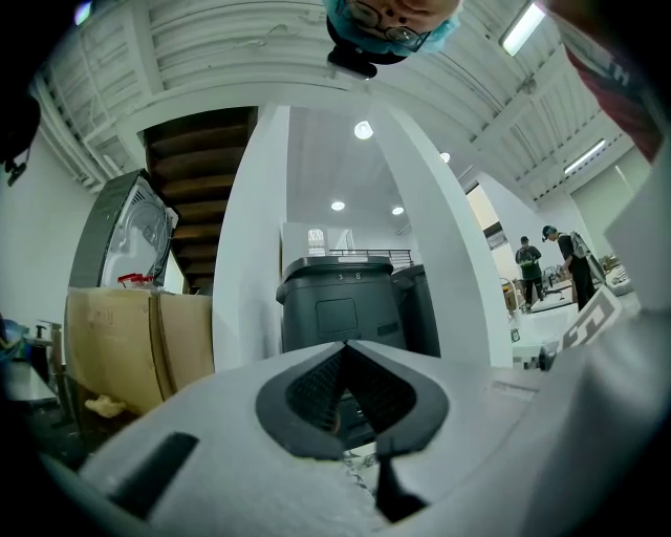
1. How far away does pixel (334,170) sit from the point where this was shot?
Approximately 4174 mm.
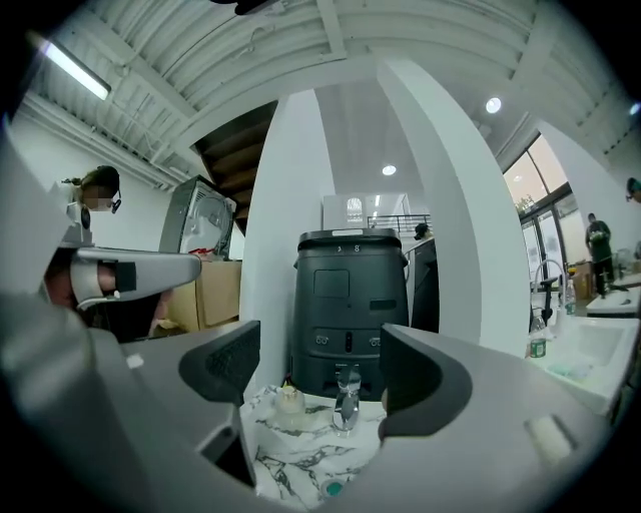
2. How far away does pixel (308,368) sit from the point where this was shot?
Approximately 588 mm.
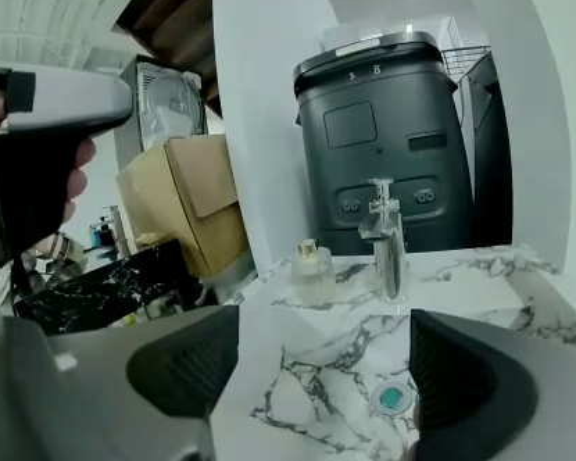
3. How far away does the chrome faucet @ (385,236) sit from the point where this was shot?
Approximately 247 mm.
